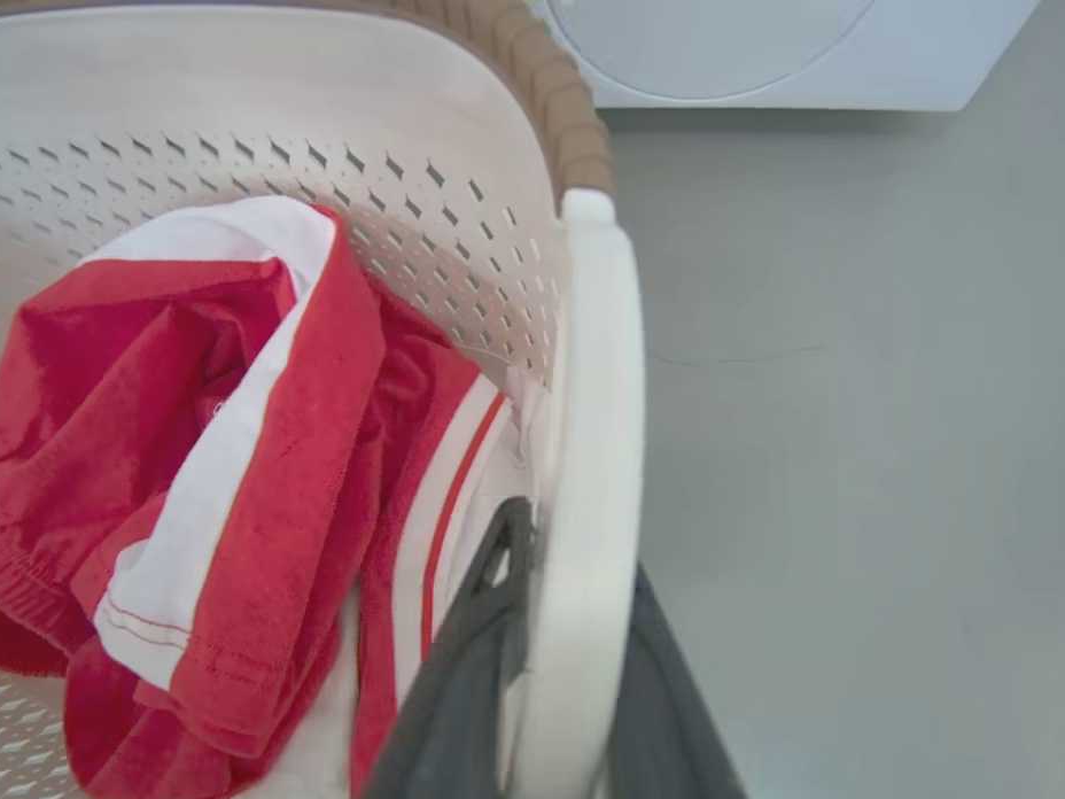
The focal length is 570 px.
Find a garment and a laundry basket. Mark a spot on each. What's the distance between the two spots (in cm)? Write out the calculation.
Garment: pixel (219, 455), depth ≈ 14.3 cm
Laundry basket: pixel (31, 122), depth ≈ 15.5 cm
Offset across the image ≈ 11.5 cm
Depth offset = 15.5 - 14.3 = 1.2 cm
Total distance = sqrt(offset across the image^2 + depth offset^2) = sqrt(11.5^2 + 1.2^2) = 11.6 cm
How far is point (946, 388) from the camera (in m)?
0.205
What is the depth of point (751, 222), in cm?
23.0
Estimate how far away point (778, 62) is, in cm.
19.1
